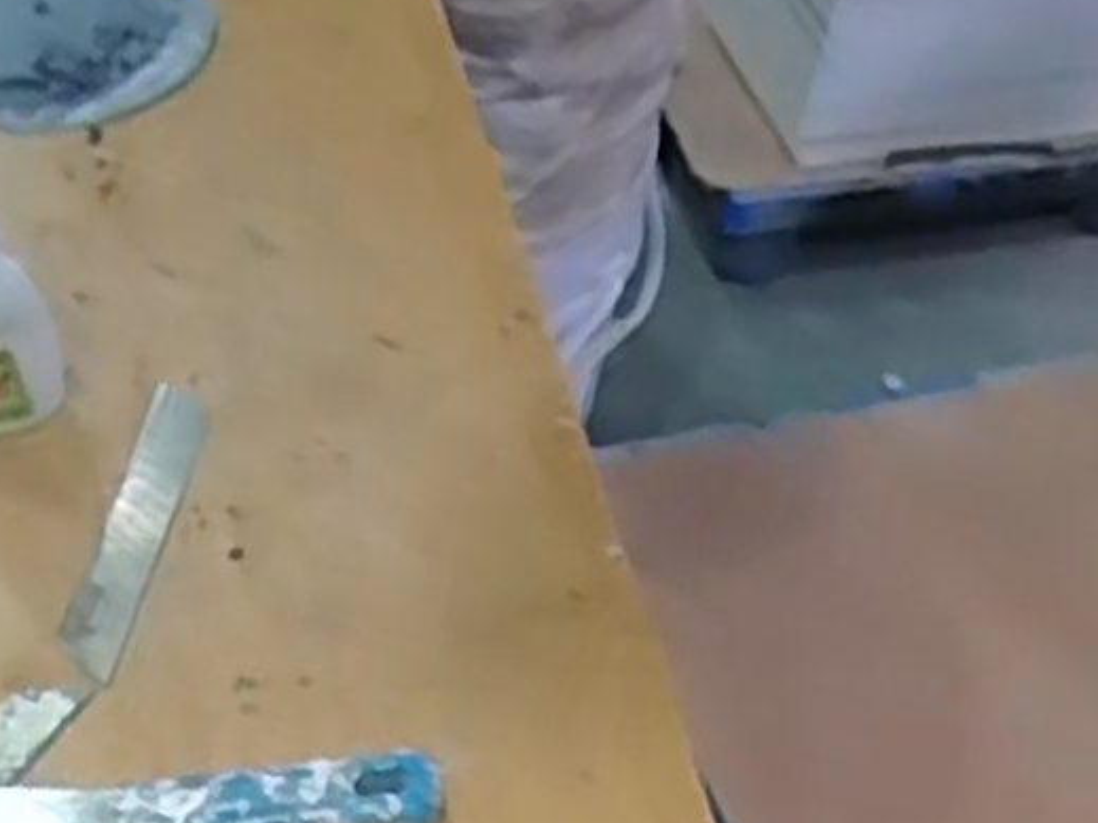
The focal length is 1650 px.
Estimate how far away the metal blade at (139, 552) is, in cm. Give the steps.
Endpoints: (188, 394), (80, 673)
Actual span: about 8.3 cm
Span in pixels = sqrt((188 - 80)^2 + (673 - 394)^2) = 299 px
Depth = focal length * actual span / span in pixels = 1650 * 8.3 / 299 = 45.8 cm
